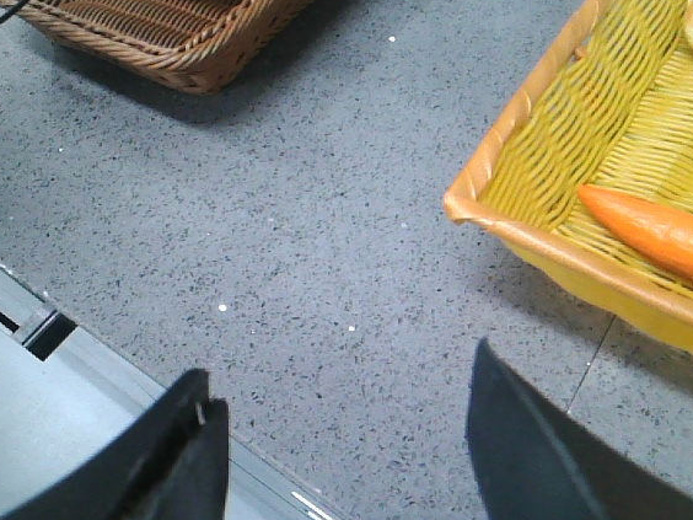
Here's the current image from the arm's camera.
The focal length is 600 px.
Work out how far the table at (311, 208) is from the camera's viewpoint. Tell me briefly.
36.5cm.

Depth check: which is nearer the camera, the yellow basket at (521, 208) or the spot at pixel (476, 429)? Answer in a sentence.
That would be the spot at pixel (476, 429).

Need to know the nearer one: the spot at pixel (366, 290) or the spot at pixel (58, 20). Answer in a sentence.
The spot at pixel (366, 290) is in front.

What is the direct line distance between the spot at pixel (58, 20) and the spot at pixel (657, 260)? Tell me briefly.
Roughly 37.9cm in a straight line.

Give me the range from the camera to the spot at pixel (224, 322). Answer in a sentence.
Its depth is about 32.8cm.

